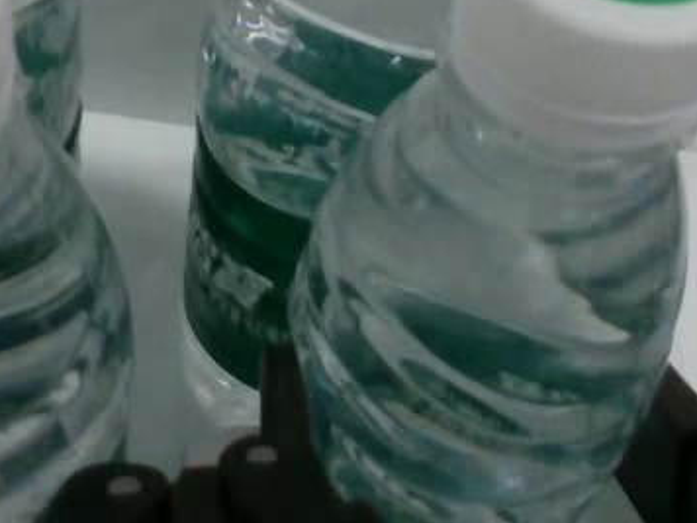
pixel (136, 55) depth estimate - 33.2 cm.
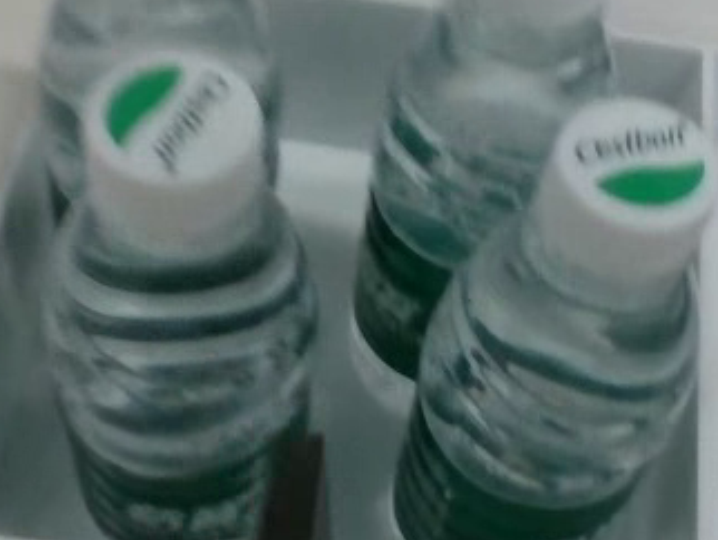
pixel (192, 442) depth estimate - 29.0 cm.
